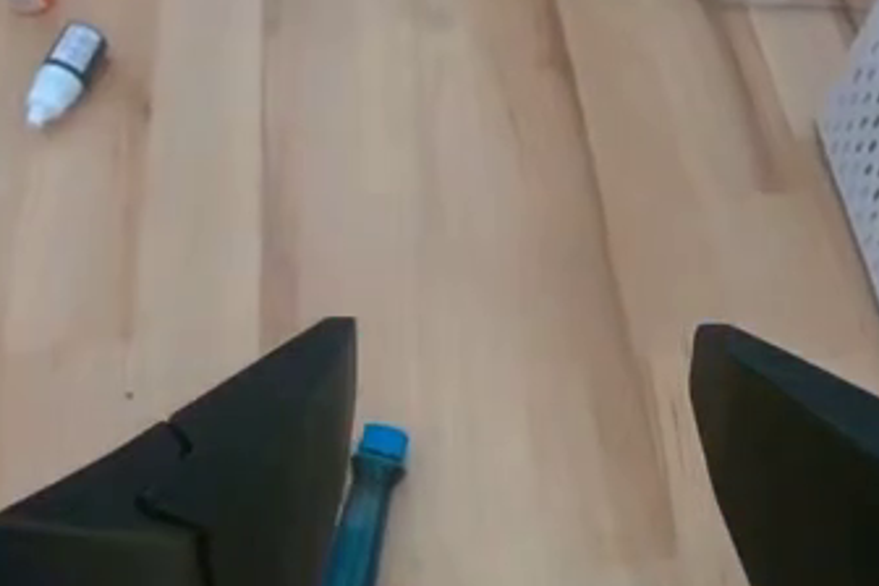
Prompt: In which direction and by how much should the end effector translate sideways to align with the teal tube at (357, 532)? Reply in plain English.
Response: Taken left-right from the claw, the teal tube at (357, 532) is located 4.4 cm left.

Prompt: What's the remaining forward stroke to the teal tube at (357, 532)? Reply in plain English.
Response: The forward distance from the fingertips along the gripper's pointing direction to the teal tube at (357, 532) is 11.8 cm.

